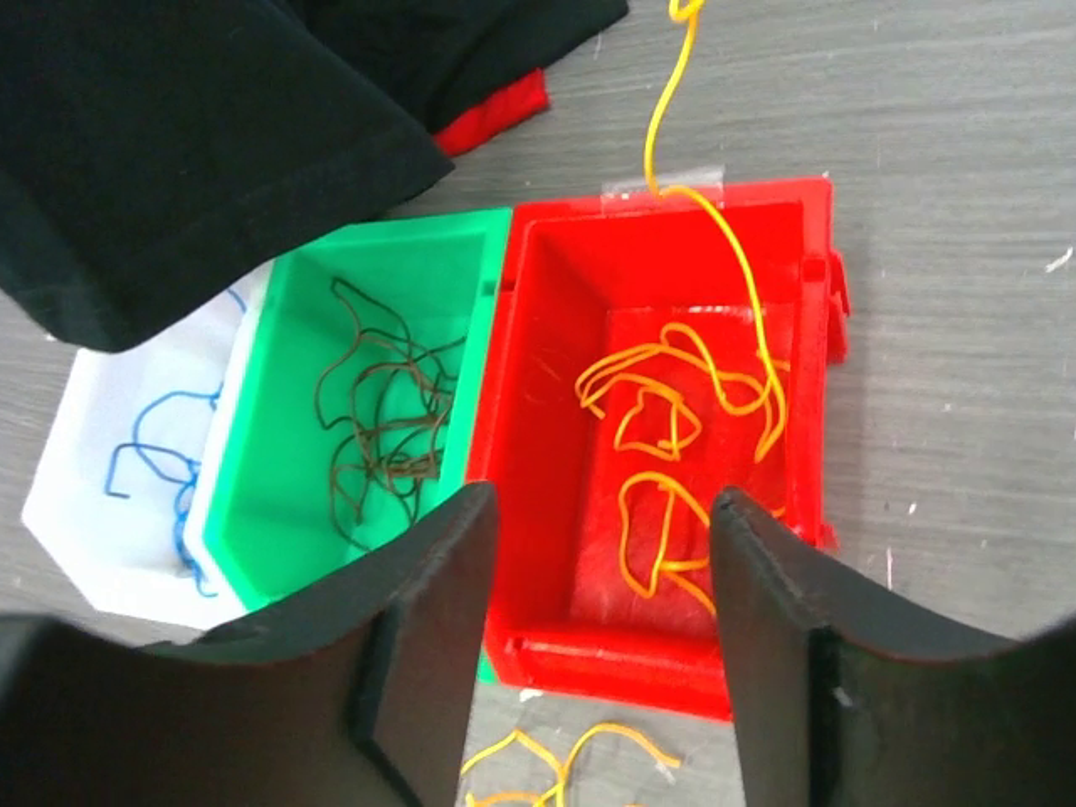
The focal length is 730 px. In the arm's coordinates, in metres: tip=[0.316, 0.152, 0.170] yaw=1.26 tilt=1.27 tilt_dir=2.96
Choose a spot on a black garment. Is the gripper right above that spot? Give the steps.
Black garment: pixel (148, 138)
Where the gripper would land: (753, 591)
Error right in the image ~ -0.111 m
Error up in the image ~ 0.098 m
Image right, in the arm's axes = (cos(yaw), sin(yaw)) = (cos(1.26), sin(1.26)) = (0.306, 0.952)
Image up, in the arm's axes = (-sin(yaw), cos(yaw)) = (-0.952, 0.306)
Move = error right * image right + error up * image up = -0.111 * (0.306, 0.952) + 0.098 * (-0.952, 0.306) = (-0.127, -0.076) m
New position = tip + move = (0.316, 0.152) + (-0.127, -0.076) = (0.189, 0.076) m
Length of the move = sqrt((-0.127)**2 + (-0.076)**2) = 0.148 m
Lined up (within 0.02 m)? 0.148 >= 0.02, so no
